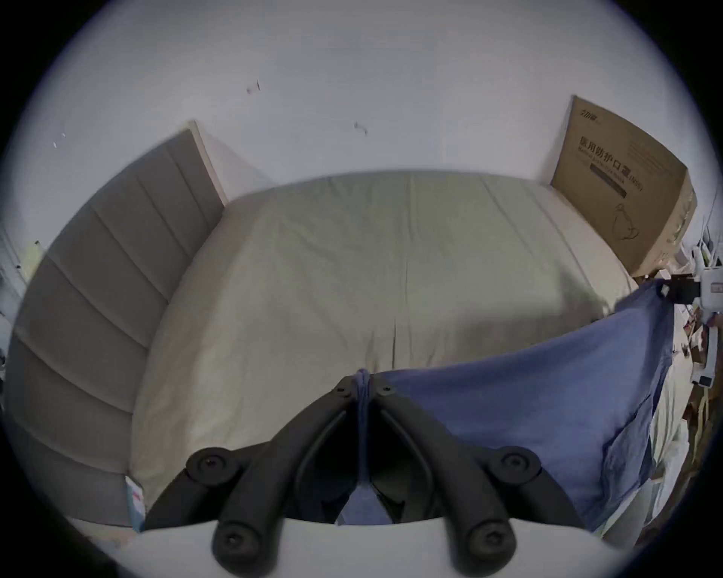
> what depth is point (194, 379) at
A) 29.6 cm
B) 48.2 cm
A
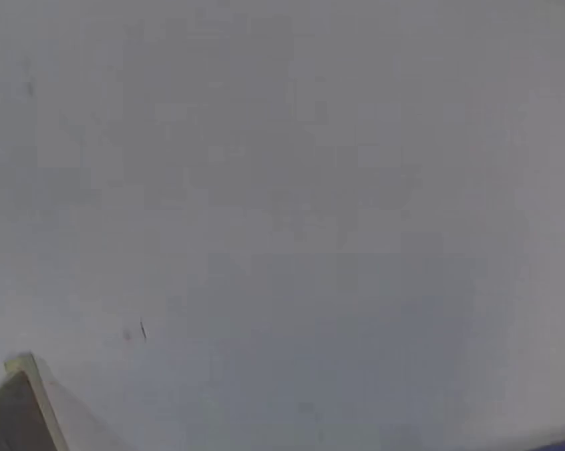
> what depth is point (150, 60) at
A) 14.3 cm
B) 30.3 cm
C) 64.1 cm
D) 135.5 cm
C
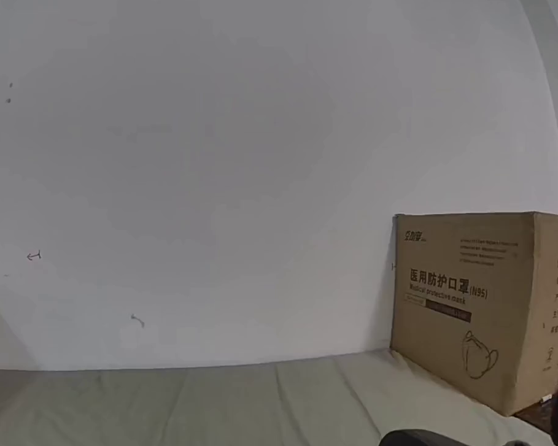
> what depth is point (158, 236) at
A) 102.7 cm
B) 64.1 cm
A
